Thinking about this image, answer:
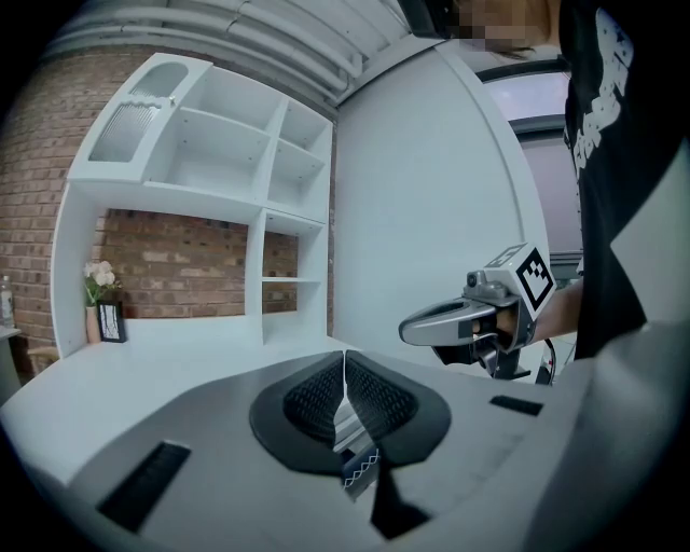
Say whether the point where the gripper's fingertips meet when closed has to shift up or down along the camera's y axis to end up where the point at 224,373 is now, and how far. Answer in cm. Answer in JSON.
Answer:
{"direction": "down", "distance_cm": 20.8}

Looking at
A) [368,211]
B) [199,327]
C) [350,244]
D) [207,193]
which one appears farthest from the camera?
[350,244]

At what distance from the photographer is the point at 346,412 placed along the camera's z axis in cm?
28.7

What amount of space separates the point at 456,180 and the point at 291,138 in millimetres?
942

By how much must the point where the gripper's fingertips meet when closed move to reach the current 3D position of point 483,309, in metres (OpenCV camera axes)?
(0.130, -0.018, 0.018)

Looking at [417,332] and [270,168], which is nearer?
[417,332]

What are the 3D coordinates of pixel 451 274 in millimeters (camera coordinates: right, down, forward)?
(467, 3, 624)

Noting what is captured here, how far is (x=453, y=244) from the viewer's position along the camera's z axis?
618 mm

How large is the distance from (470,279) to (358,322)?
2.830 feet

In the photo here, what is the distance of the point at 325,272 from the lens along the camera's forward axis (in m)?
0.72

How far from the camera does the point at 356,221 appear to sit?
103.5cm

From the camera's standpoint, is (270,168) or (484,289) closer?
(484,289)

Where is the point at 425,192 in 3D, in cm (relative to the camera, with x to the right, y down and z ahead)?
(41.0, -40.2, 70.6)

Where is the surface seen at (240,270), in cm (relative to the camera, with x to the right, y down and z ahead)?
(-50.8, -1.8, 74.2)

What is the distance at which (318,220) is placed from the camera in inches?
27.53

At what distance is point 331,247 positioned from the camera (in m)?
1.16

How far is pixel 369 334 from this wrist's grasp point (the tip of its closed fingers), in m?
0.89

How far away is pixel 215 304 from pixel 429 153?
1300 millimetres

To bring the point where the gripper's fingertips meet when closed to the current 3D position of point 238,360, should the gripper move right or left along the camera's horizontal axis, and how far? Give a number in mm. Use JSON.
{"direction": "left", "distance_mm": 318}

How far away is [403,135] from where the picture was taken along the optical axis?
77.4cm

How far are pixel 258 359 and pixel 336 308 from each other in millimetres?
734

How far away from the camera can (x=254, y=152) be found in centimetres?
60.0

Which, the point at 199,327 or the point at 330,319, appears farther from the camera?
the point at 330,319

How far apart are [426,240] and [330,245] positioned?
0.66 metres

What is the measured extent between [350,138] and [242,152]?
0.92m

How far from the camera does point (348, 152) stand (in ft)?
3.66

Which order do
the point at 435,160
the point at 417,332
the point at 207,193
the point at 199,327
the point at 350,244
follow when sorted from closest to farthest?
the point at 417,332
the point at 207,193
the point at 199,327
the point at 435,160
the point at 350,244
